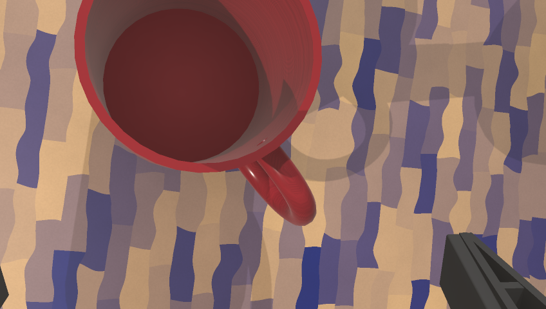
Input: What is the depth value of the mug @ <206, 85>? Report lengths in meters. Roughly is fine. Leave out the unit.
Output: 0.25
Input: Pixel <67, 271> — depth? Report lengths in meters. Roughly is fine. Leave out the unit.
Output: 0.24
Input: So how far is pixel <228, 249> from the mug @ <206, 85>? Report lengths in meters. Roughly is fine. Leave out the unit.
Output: 0.08
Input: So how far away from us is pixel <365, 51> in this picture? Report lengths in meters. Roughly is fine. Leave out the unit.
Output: 0.28
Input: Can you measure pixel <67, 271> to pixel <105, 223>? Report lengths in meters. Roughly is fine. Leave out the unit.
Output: 0.03
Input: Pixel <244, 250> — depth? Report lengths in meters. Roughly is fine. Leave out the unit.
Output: 0.26
